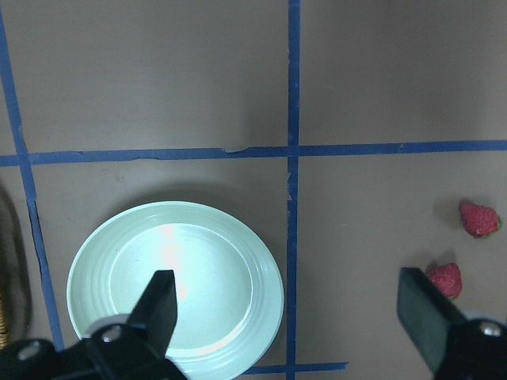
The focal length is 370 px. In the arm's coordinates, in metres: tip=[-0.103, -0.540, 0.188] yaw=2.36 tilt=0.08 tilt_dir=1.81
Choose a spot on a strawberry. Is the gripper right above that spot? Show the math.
Strawberry: at (481, 221)
Where the gripper would land: (262, 181)
Offset right in the picture ~ 0.198 m
Offset up in the picture ~ -0.038 m
Picture right, in the arm's axes = (cos(yaw), sin(yaw)) = (cos(2.36), sin(2.36)) = (-0.710, 0.704)
Picture up, in the arm's axes = (-sin(yaw), cos(yaw)) = (-0.704, -0.710)
Move = offset right * picture right + offset up * picture up = 0.198 * (-0.710, 0.704) + (-0.038) * (-0.704, -0.710) = (-0.114, 0.166) m
Target = tip + move = (-0.103, -0.540) + (-0.114, 0.166) = (-0.217, -0.374) m
Length of the move = sqrt((-0.114)**2 + 0.166**2) = 0.201 m
Lined up (within 0.02 m)? 0.201 >= 0.02, so no
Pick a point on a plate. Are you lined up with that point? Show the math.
Plate: at (230, 288)
Where the gripper would land: (262, 181)
Offset right in the picture ~ -0.034 m
Offset up in the picture ~ -0.105 m
Picture right, in the arm's axes = (cos(yaw), sin(yaw)) = (cos(2.36), sin(2.36)) = (-0.710, 0.704)
Picture up, in the arm's axes = (-sin(yaw), cos(yaw)) = (-0.704, -0.710)
Move = offset right * picture right + offset up * picture up = -0.034 * (-0.710, 0.704) + (-0.105) * (-0.704, -0.710) = (0.098, 0.051) m
Target = tip + move = (-0.103, -0.540) + (0.098, 0.051) = (-0.005, -0.489) m
Length of the move = sqrt(0.098**2 + 0.051**2) = 0.110 m
Lined up (within 0.02 m)? 0.110 >= 0.02, so no
